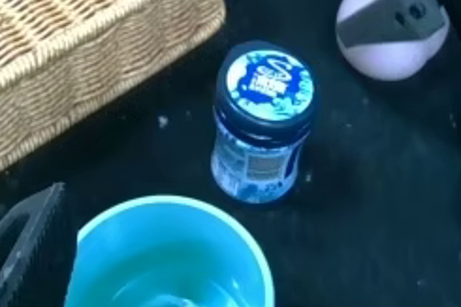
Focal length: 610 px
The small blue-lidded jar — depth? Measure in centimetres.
Maybe 28.0cm.
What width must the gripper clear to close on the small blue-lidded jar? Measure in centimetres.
Just about 4.5cm.
